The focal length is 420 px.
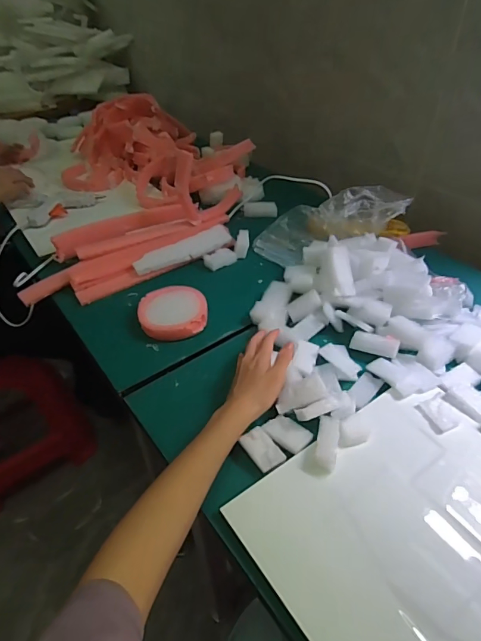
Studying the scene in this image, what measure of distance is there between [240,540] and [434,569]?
0.564ft

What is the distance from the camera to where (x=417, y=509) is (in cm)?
40.9

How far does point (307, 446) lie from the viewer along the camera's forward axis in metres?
0.452

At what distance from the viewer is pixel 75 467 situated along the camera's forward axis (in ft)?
4.063

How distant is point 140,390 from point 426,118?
28.72 inches

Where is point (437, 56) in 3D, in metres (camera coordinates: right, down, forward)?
(0.350, -0.468, 0.747)

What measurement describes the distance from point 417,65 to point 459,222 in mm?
304

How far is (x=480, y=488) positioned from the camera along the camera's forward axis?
42.2cm

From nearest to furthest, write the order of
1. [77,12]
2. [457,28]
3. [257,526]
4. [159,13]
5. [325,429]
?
[257,526], [325,429], [457,28], [159,13], [77,12]

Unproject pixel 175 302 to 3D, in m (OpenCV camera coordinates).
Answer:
(-0.094, -0.026, 0.605)

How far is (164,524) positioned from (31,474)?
1.035m

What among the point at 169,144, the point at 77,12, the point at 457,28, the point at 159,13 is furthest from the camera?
the point at 77,12

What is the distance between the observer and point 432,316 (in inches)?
21.56

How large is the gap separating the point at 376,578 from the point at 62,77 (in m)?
1.778

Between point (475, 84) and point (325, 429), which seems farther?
point (475, 84)

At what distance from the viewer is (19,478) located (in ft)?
3.837

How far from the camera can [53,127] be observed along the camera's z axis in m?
1.220

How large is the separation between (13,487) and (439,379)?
1144 mm

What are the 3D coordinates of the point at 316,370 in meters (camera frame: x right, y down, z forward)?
(0.098, 0.065, 0.542)

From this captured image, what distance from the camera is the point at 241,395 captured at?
463mm

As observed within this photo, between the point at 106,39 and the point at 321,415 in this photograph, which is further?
the point at 106,39

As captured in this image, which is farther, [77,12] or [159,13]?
[77,12]

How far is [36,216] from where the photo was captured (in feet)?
2.714
